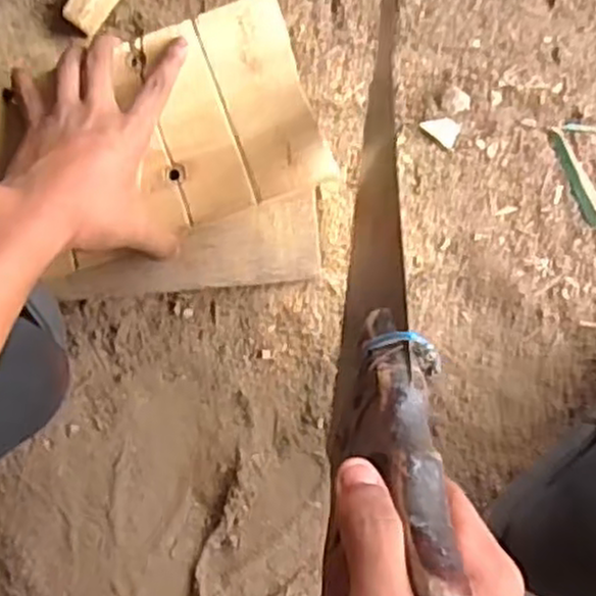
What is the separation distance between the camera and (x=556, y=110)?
59.0 cm

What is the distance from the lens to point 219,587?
0.590 m

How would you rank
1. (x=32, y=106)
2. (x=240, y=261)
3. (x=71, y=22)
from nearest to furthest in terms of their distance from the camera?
(x=32, y=106) → (x=240, y=261) → (x=71, y=22)

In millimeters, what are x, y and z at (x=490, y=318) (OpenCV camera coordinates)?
(143, 15, 587)

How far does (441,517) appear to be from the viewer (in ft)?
0.894

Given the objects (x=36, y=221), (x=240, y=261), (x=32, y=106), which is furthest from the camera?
(x=240, y=261)

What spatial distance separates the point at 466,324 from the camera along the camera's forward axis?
0.589 metres

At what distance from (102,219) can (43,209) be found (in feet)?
0.154

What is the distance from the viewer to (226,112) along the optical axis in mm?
488

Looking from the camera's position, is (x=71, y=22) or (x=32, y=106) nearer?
(x=32, y=106)

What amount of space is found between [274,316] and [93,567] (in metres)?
0.239

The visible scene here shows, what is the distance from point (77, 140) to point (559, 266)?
363mm

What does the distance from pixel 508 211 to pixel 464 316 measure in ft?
0.280

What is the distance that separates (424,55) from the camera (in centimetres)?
59.2

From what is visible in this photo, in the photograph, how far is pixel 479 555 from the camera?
0.273m

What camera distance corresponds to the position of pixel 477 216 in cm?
58.4

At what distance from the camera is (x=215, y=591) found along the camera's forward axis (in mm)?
590

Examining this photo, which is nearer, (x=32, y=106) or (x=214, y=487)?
(x=32, y=106)

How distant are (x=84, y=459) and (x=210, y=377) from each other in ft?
0.392

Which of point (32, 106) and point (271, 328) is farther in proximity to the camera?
point (271, 328)

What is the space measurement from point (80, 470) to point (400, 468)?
1.253 ft

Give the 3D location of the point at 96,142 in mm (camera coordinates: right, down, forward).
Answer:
(-114, -88, 425)

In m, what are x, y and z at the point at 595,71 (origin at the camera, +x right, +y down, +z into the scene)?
(0.225, -0.172, 0.593)
